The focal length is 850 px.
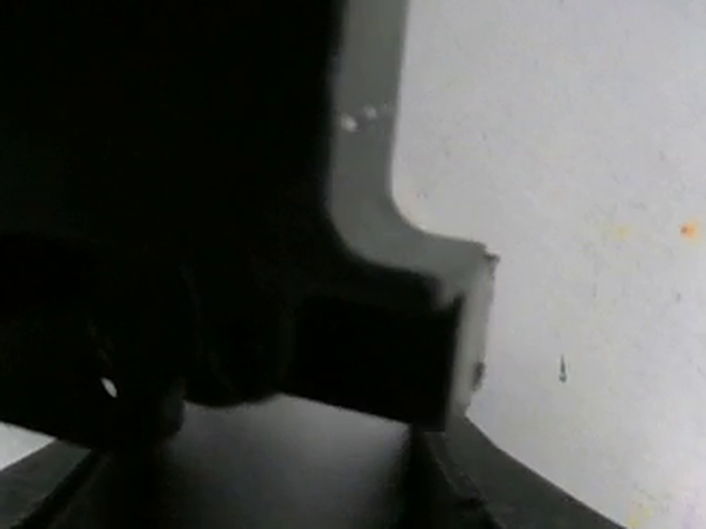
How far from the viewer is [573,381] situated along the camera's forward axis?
6.39 inches

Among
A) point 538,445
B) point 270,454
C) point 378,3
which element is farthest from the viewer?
point 538,445

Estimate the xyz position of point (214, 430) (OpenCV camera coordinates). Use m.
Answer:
(-0.019, 0.022, 0.113)

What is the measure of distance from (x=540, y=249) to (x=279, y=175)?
0.13 meters

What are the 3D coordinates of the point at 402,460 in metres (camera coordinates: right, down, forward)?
(0.007, 0.028, 0.121)

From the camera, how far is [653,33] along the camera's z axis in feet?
0.58

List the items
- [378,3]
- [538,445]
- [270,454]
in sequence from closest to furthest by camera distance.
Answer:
[378,3], [270,454], [538,445]

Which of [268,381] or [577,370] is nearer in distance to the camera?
[268,381]

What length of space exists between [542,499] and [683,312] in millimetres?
89

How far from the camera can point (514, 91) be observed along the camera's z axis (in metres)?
0.17

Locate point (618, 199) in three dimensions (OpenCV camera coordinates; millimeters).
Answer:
(52, -13, 170)

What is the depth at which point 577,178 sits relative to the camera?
169mm

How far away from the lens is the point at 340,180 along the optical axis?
0.138ft

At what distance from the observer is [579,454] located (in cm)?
16.0

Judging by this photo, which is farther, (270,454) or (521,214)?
(521,214)

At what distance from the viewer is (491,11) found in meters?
0.17

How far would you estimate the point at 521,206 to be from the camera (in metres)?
0.17

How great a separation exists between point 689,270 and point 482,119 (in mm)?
50

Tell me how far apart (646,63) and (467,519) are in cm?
12.1

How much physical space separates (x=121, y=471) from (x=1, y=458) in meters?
0.05

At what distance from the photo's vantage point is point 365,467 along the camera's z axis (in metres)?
0.12

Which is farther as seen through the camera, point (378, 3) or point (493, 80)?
point (493, 80)

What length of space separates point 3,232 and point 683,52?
161mm
